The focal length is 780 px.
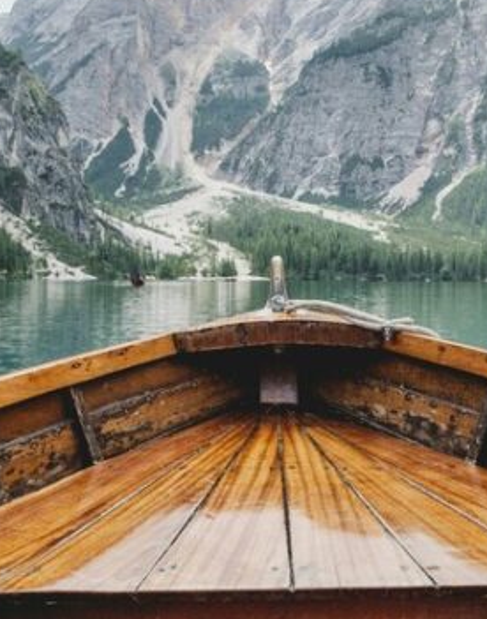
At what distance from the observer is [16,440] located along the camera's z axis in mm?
6295

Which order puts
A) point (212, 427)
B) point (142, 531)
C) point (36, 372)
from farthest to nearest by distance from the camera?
point (212, 427) → point (36, 372) → point (142, 531)

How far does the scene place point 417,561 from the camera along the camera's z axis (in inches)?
173

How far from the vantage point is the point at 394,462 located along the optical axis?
6662mm

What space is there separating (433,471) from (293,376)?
2.54 meters

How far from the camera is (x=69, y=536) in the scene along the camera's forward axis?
16.4ft

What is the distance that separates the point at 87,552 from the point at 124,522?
53 cm

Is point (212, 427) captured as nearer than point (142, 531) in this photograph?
No

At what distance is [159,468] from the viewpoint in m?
6.57

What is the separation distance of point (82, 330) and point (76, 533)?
63.1 metres

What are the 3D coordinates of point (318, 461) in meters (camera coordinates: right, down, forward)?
(0.62, 1.26, 6.56)

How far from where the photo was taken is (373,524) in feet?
16.4

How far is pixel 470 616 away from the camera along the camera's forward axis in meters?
4.16

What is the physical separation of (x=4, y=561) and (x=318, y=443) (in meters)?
3.27

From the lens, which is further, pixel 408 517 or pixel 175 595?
pixel 408 517

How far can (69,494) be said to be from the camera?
19.9 ft

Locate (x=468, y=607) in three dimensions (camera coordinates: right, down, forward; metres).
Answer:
(1.17, 1.54, 4.15)

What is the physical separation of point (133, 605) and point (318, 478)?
2.22 m

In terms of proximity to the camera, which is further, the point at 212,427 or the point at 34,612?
the point at 212,427

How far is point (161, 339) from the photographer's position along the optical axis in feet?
26.7

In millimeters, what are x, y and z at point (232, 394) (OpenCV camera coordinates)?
(-130, 957, 8893)

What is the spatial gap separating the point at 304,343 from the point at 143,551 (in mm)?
3840

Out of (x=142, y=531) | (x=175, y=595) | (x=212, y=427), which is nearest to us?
(x=175, y=595)
